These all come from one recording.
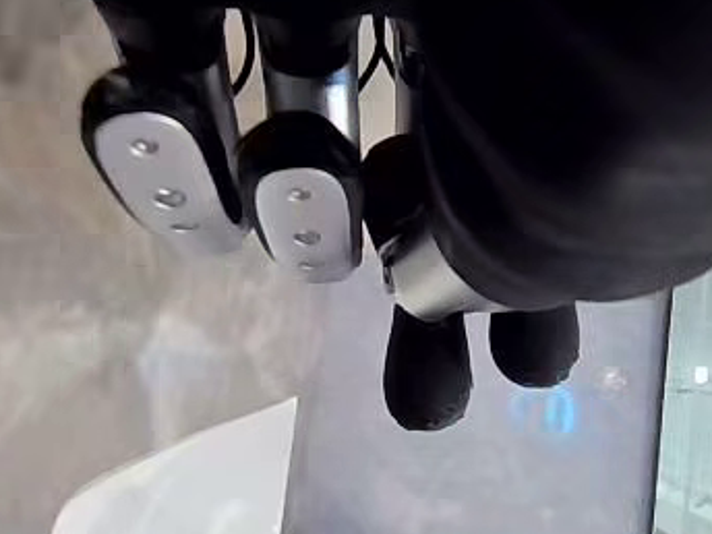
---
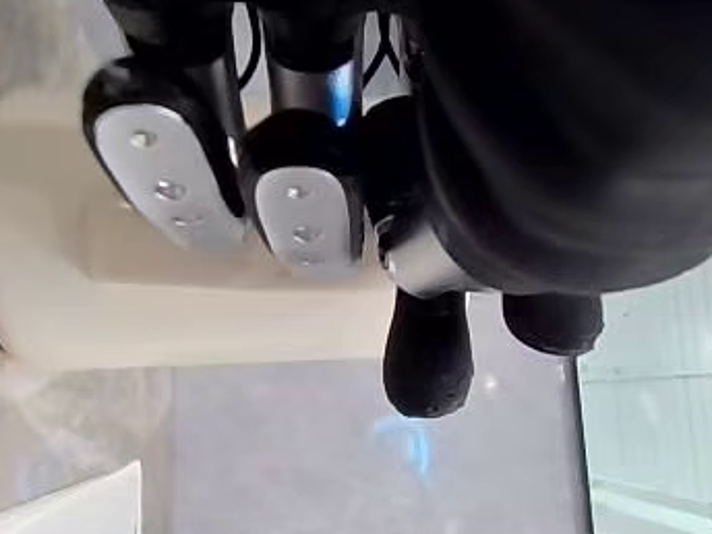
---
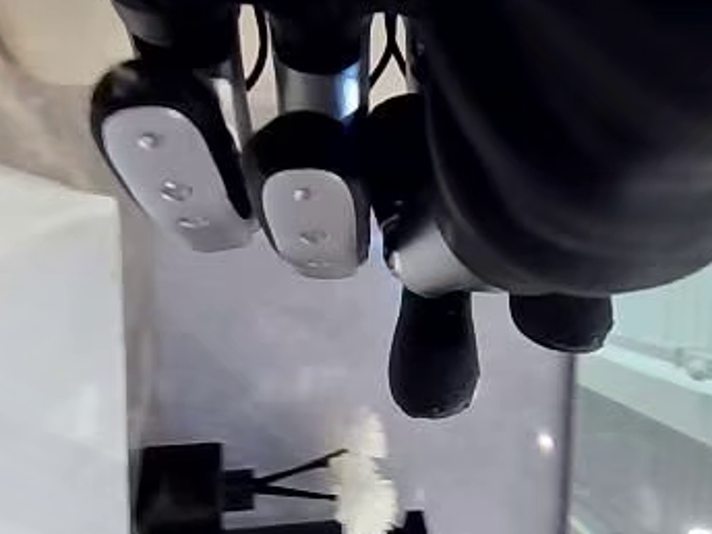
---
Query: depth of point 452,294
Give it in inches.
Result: It's about 4.5 in away.
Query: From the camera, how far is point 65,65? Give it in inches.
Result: The camera is 9.2 in from point 65,65.
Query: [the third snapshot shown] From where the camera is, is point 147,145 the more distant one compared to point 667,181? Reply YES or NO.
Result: YES
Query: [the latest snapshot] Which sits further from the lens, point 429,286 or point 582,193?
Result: Point 429,286 is the more distant one.
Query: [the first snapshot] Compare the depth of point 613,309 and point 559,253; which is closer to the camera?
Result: Point 559,253, it seems.
